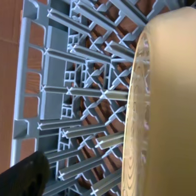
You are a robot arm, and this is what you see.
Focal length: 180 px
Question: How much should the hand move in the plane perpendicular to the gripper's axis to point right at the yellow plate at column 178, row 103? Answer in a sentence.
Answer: The in-plane displacement between the gripper axis and the yellow plate at column 178, row 103 amounts to 1.1 in to the right and 1.6 in up.

